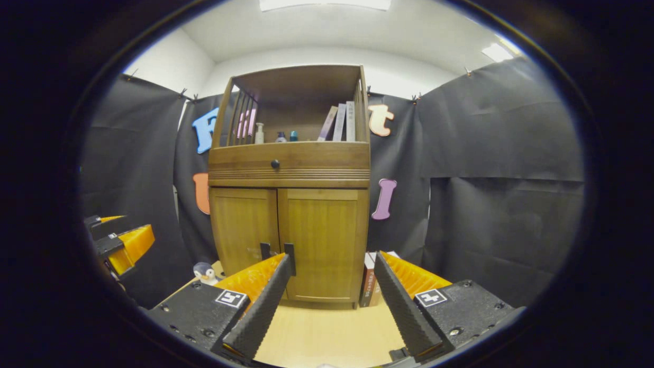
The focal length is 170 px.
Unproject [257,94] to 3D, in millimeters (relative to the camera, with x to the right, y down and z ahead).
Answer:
(-387, -569, 768)

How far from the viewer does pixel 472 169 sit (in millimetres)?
628

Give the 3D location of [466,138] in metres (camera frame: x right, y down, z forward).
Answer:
(0.754, -0.288, 0.656)

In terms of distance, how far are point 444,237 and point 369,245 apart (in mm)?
518

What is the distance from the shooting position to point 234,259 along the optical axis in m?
0.517

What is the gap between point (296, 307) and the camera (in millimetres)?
555

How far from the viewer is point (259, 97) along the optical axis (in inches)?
31.58

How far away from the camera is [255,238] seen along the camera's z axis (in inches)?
20.20

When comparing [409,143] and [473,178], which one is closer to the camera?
[473,178]

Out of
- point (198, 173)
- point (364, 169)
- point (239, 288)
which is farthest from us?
point (198, 173)

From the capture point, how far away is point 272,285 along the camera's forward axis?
0.312 ft

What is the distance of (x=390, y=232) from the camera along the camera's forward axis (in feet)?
3.551

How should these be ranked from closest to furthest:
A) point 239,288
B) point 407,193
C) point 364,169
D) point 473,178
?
1. point 239,288
2. point 364,169
3. point 473,178
4. point 407,193

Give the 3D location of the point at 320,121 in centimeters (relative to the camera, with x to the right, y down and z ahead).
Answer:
(-3.9, -40.0, 89.8)

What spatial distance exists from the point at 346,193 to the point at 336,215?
0.269ft

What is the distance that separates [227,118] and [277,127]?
41.1 centimetres

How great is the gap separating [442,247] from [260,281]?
113.5 cm

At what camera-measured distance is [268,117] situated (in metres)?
0.889

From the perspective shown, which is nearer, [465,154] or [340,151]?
[340,151]

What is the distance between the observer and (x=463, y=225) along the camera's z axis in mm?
670

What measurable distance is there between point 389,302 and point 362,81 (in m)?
0.723

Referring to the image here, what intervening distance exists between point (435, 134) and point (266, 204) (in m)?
1.123

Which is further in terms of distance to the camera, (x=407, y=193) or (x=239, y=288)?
(x=407, y=193)
